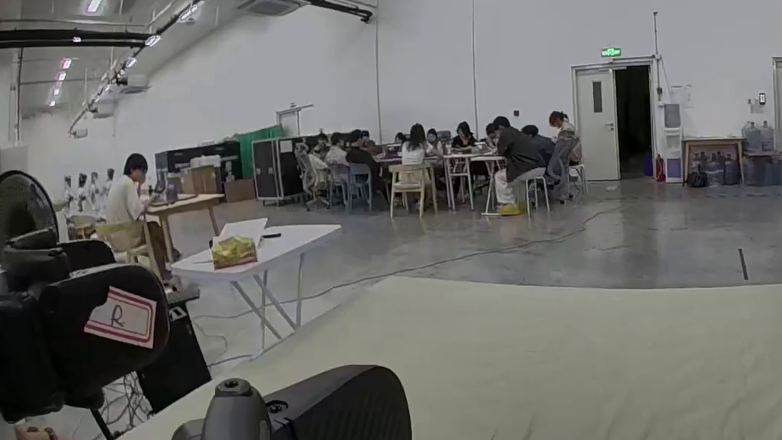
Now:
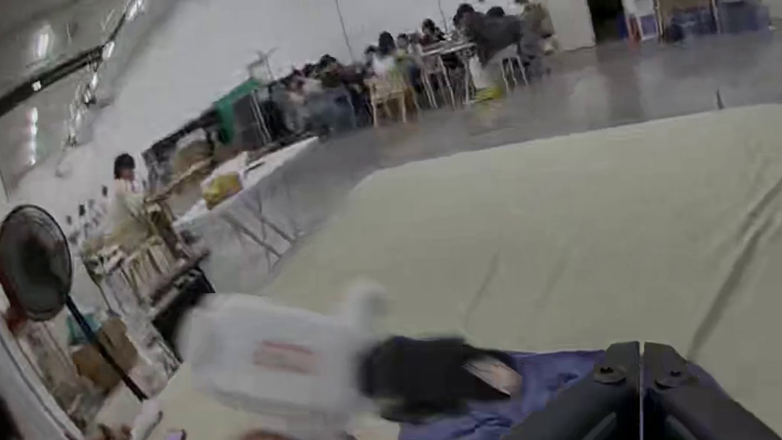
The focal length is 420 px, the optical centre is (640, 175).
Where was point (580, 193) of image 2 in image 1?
[620, 361]
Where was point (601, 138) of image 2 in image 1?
[639, 299]
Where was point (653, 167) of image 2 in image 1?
[697, 344]
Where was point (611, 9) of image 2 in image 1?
[639, 145]
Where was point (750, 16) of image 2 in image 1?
[775, 171]
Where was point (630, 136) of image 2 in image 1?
[669, 301]
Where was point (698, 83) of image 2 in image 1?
[720, 235]
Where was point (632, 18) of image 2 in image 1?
[659, 159]
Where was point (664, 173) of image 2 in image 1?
[710, 353]
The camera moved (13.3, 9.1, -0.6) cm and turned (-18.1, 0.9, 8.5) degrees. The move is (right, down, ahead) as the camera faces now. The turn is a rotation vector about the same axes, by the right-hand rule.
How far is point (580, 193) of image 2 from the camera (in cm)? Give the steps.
In image 1: (620, 361)
Lens distortion: too large to triangulate
Depth by eye ≈ 104.8 cm
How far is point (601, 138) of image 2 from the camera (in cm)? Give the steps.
In image 1: (639, 299)
Lens distortion: small
Corrected for the turn = (639, 299) rotated by (18.1, -0.9, -8.5) degrees = (641, 163)
Parallax in x = 641 - 601 = 40 px
Pixels from centre = 641 - 640 = 1 px
Depth = (focal length · move right - pixels from centre · move ahead) / parallax = (420 · 13.3 - 1 · (-0.6)) / 40 = (5586 - (-0.6)) / 40 = 5586.6 / 40 = 139.7 cm
